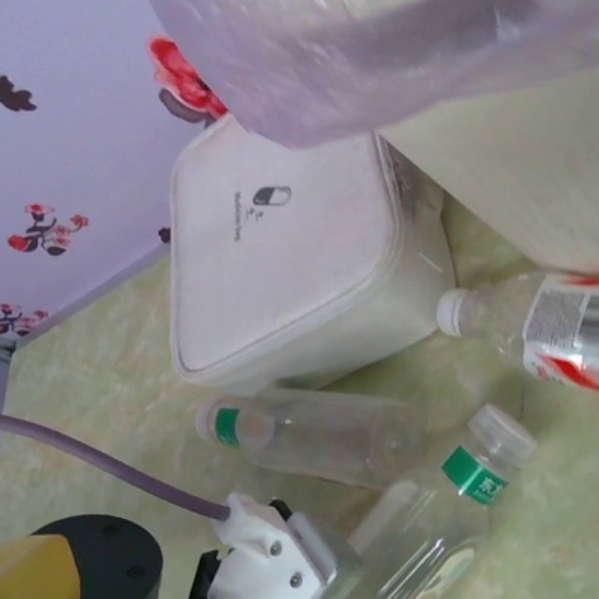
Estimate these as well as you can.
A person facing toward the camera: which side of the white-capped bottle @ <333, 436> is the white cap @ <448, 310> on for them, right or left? left
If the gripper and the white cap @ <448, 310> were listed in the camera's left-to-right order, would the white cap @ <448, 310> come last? yes
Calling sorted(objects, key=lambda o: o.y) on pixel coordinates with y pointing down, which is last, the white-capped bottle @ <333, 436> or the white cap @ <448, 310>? the white-capped bottle
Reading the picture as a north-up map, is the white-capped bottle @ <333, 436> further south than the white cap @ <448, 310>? yes
